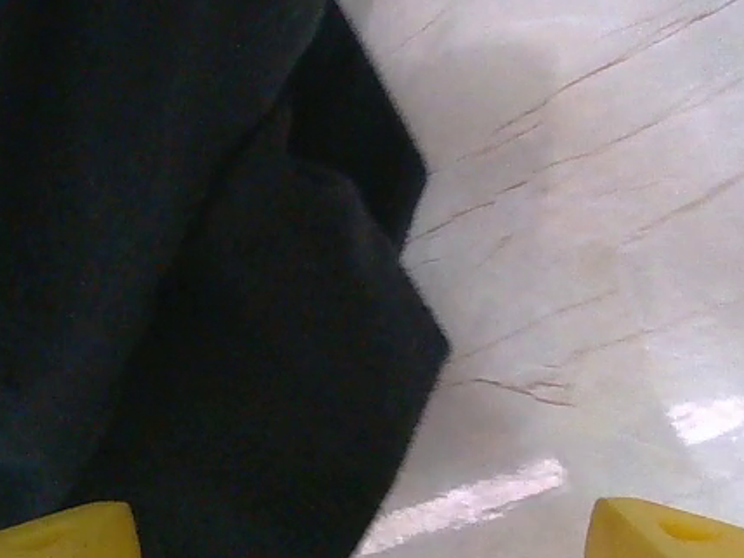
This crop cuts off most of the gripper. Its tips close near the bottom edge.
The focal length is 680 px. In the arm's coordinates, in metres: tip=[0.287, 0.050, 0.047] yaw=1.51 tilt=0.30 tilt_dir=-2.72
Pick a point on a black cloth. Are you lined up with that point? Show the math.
Black cloth: pixel (32, 373)
Going straight down, the gripper lands at: (375, 474)
Offset right in the picture ≈ -0.053 m
Offset up in the picture ≈ 0.019 m
Picture right, in the arm's axes = (cos(yaw), sin(yaw)) = (cos(1.51), sin(1.51)) = (0.061, 0.998)
Picture up, in the arm's axes = (-sin(yaw), cos(yaw)) = (-0.998, 0.061)
Move = offset right × picture right + offset up × picture up = -0.053 × (0.061, 0.998) + 0.019 × (-0.998, 0.061) = (-0.022, -0.052) m
Goal = tip + move = (0.287, 0.050) + (-0.022, -0.052) = (0.265, -0.002) m
Length of the move = √((-0.022)² + (-0.052)²) = 0.056 m
Lined up (within 0.02 m)? 0.056 ≥ 0.02, so no
